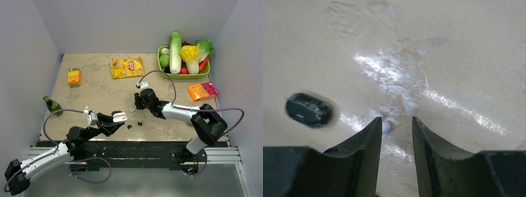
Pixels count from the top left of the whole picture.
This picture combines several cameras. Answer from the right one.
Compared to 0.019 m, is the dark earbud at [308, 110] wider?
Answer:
Yes
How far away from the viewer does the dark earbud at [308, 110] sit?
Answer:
Around 0.209 m
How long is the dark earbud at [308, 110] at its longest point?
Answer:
Around 0.063 m
